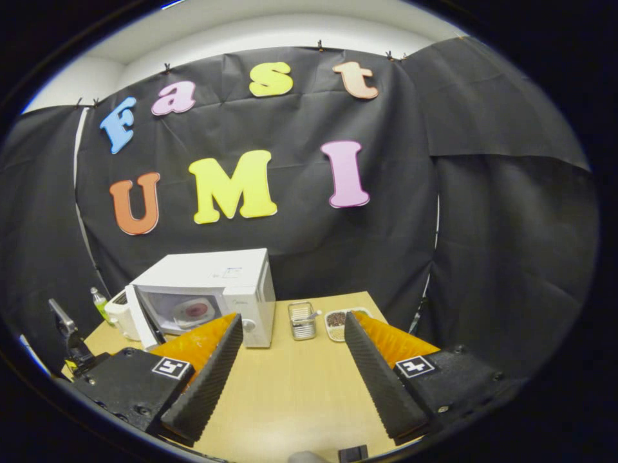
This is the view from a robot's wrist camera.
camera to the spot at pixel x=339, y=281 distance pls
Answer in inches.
About 35.9 in.

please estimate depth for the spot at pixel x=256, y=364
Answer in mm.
About 433 mm.

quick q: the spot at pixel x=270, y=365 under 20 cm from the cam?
No.

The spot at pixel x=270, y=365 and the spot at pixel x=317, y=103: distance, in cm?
About 109.7 cm.

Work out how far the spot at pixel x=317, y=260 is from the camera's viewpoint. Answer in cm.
About 88.1 cm.

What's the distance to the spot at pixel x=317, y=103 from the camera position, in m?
About 0.739 m.

